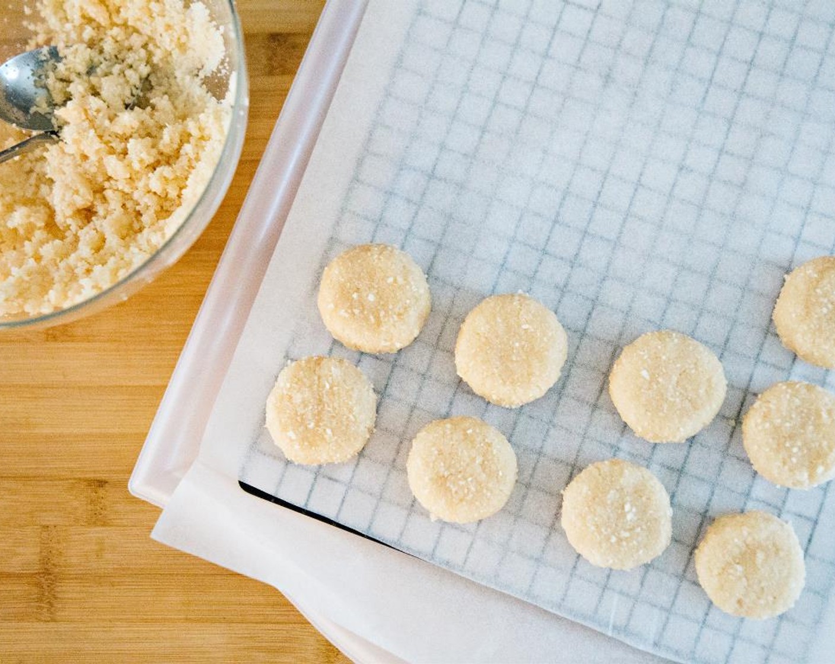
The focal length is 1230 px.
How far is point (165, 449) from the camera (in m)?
0.545
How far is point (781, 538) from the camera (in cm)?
51.7
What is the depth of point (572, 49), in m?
0.549
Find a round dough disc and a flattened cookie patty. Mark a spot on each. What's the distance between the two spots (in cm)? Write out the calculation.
Round dough disc: at (510, 349), depth ≈ 52.3 cm
Flattened cookie patty: at (667, 386), depth ≈ 52.2 cm
Gap across the image ≈ 6.9 cm
Depth gap = 52.3 − 52.2 = 0.1 cm
Total distance = √(gap across the image² + depth gap²) = √(6.9² + 0.1²) = 6.9 cm
